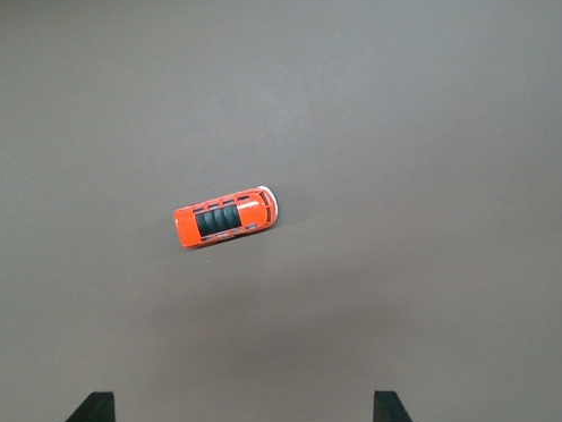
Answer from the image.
distance camera to the bus at (227, 217): 0.51m
the bus at (227, 217) / pixel (457, 213) distance: 0.29m
pixel (299, 252) distance from lens: 0.56m
pixel (356, 420) depth value: 0.58m
